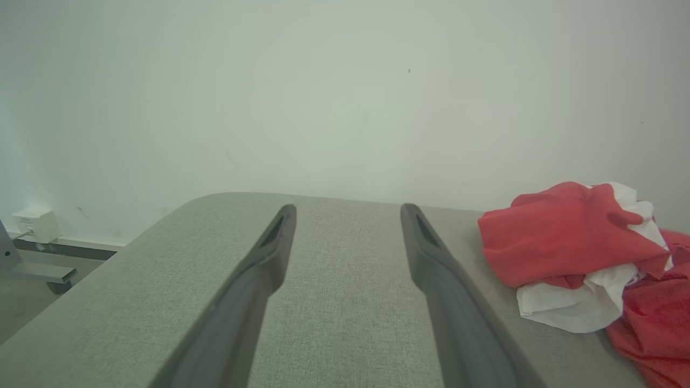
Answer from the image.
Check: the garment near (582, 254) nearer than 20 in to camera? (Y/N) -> Y
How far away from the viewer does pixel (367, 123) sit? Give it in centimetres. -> 59.0
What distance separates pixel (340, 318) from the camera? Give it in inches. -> 9.8
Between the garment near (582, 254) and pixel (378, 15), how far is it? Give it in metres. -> 0.514
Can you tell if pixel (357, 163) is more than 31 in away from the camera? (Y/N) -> N
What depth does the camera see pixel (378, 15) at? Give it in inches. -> 20.3
